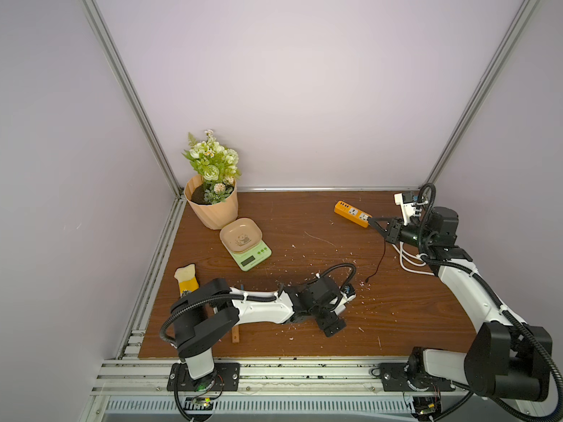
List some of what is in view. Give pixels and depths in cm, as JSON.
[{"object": "beige panda scale bowl", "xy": [241, 234], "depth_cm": 102.8}, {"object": "green white artificial flowers", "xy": [217, 165], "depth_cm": 94.0}, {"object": "aluminium front rail frame", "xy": [259, 376], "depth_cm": 76.6}, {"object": "beige flower pot", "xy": [224, 214], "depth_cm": 99.2}]
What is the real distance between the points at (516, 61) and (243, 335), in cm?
118.0
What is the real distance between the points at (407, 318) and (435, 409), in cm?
23.9
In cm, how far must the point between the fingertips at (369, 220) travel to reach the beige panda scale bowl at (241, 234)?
49.4
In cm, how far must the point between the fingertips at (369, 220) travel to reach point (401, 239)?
11.1
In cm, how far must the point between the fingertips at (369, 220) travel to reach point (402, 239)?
11.1
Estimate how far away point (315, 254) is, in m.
1.012
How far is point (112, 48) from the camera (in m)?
0.783
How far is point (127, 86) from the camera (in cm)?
86.5
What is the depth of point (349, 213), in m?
1.110
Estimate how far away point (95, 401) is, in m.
0.729
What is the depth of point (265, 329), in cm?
84.0
